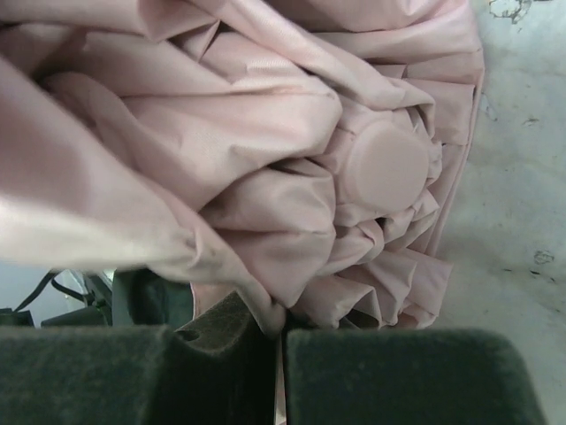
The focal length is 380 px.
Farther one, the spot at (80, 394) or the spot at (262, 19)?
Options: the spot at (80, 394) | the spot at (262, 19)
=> the spot at (262, 19)
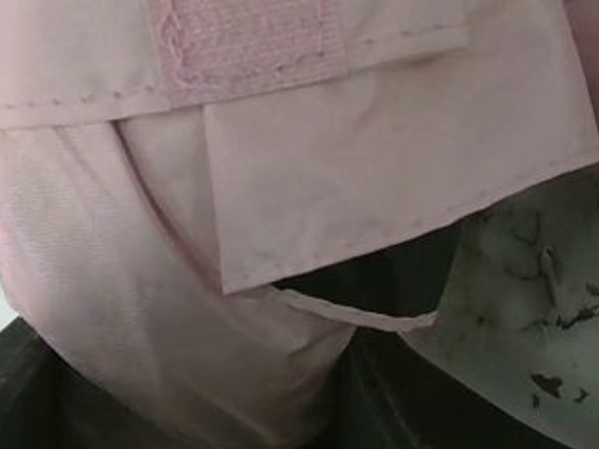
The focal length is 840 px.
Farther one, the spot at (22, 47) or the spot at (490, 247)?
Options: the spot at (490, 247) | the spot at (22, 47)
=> the spot at (490, 247)
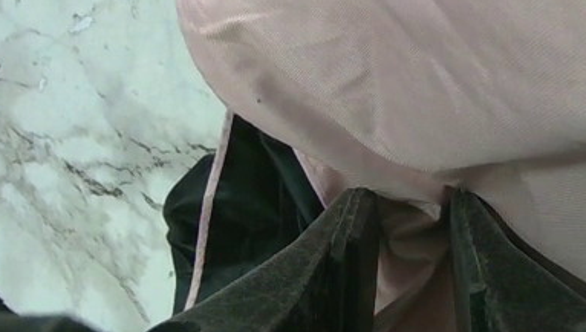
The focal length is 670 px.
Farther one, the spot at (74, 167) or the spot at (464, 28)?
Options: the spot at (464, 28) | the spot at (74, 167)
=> the spot at (74, 167)
